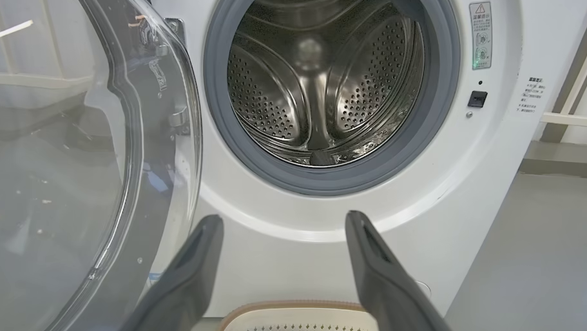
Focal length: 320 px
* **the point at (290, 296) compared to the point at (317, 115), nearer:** The point at (290, 296).
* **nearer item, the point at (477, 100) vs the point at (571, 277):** The point at (477, 100).
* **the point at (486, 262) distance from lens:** 786 mm.
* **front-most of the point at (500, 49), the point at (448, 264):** The point at (500, 49).
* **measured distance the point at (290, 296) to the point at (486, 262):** 531 mm.
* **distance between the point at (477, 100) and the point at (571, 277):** 654 mm.
